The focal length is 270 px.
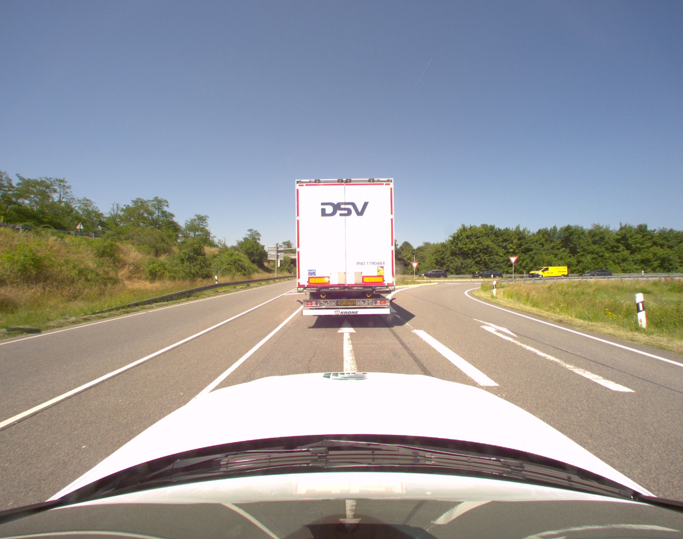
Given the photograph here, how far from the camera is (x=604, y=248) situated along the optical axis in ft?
164

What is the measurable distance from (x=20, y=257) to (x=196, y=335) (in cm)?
1285

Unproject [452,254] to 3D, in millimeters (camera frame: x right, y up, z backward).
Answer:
(22405, 2994, -54596)

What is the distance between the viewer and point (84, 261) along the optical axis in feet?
52.2

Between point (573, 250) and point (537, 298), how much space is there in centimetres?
5735

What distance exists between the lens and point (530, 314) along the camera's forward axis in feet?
32.5

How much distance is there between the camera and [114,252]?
23500 mm

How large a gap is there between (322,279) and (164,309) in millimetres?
8690

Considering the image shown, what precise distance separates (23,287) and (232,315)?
448 inches

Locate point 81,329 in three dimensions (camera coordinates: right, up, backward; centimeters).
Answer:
(-737, -168, -765)

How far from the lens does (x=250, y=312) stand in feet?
33.9

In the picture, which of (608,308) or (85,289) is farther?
(85,289)

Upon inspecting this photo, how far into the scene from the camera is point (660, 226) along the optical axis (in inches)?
2146

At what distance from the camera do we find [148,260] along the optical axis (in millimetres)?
22542

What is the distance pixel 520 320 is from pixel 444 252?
48.2m

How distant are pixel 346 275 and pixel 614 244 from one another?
223ft

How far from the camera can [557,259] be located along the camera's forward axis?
49814 mm

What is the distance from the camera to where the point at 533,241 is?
175 ft

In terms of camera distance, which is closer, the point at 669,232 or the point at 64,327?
the point at 64,327

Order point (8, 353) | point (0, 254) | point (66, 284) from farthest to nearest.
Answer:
point (66, 284)
point (0, 254)
point (8, 353)

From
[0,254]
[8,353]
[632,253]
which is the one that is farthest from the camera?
[632,253]

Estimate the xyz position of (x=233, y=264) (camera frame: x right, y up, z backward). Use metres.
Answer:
(-13.99, 0.68, -34.80)
